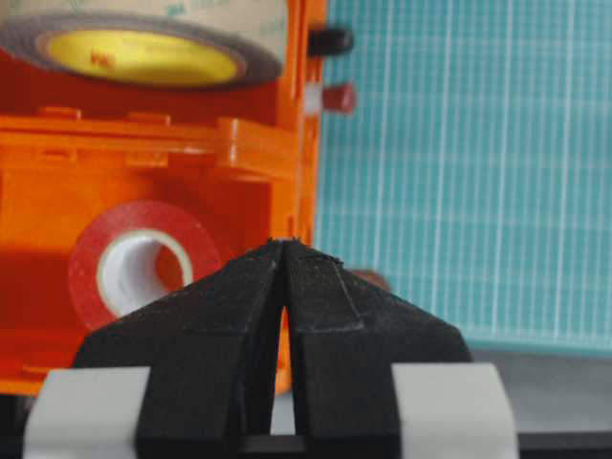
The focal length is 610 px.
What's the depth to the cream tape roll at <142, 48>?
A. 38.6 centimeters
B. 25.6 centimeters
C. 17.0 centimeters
B.
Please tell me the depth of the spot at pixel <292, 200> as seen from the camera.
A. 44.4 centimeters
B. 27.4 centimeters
B.
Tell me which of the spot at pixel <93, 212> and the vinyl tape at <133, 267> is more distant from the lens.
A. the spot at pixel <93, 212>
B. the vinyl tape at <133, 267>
A.
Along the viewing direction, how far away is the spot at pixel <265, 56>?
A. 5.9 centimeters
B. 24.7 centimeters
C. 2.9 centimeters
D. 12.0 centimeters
B.
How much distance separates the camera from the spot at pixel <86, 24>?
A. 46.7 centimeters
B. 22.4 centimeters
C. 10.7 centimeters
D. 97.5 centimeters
B.
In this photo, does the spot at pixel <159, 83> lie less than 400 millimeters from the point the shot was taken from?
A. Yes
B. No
A.
